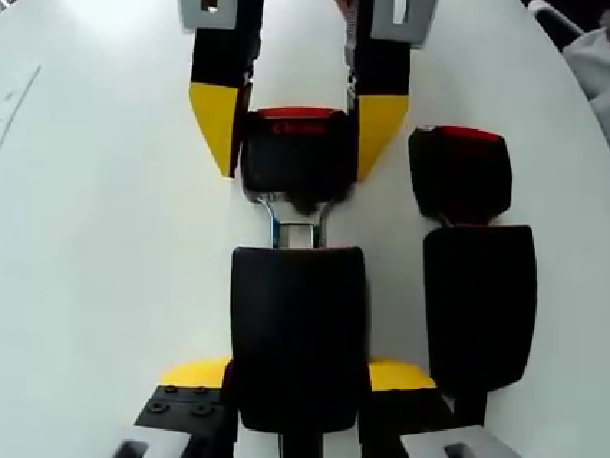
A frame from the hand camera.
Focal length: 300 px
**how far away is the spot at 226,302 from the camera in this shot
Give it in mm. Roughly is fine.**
132 millimetres

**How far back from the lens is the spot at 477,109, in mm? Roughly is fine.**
167 millimetres

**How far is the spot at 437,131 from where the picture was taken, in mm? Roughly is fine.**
130 millimetres

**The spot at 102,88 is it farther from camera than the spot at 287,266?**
Yes

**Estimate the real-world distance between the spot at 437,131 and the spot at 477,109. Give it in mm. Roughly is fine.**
71 millimetres

